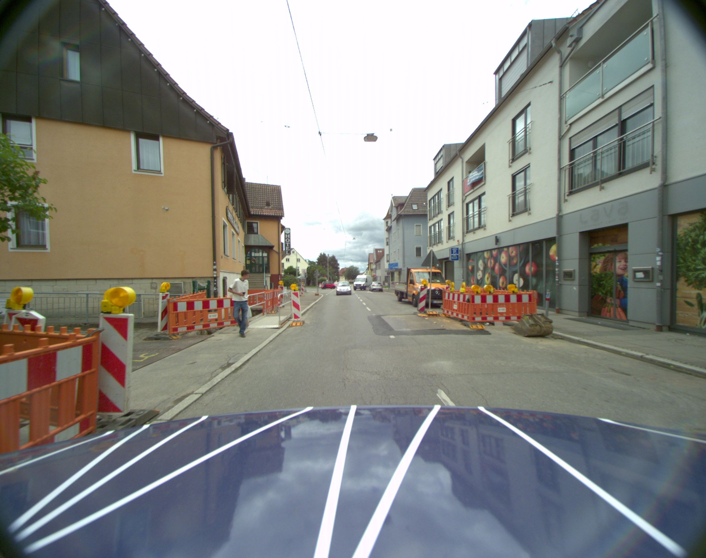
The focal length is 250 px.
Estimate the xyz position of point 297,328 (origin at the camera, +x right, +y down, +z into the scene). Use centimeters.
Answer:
(-203, 169, 891)

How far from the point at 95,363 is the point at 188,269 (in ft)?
25.1

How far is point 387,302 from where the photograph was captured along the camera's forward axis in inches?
710

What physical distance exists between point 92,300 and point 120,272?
4.08 ft

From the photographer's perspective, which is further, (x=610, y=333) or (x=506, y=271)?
(x=506, y=271)

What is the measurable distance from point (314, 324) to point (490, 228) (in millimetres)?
11883

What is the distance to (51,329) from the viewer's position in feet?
23.7

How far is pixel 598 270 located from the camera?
874 centimetres

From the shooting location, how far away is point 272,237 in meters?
23.0

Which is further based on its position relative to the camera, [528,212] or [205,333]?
[528,212]

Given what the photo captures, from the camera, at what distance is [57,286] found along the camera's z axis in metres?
8.01

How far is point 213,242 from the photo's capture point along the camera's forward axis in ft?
30.5

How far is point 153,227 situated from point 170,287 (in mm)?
2202

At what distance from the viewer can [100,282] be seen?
27.3ft

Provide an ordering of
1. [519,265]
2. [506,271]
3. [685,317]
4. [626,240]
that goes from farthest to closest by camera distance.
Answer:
[506,271], [519,265], [626,240], [685,317]

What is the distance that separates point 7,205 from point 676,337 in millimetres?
13339

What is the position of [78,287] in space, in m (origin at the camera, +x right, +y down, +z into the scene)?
(-9.07, 0.18, 8.16)

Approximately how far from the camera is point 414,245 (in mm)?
34879

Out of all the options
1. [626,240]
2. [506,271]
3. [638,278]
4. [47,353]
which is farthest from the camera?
[506,271]

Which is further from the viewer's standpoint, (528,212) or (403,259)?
(403,259)

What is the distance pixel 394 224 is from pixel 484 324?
34.2m

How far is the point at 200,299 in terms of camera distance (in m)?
8.43

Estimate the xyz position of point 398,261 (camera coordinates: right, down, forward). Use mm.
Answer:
(6739, -2988, 37657)
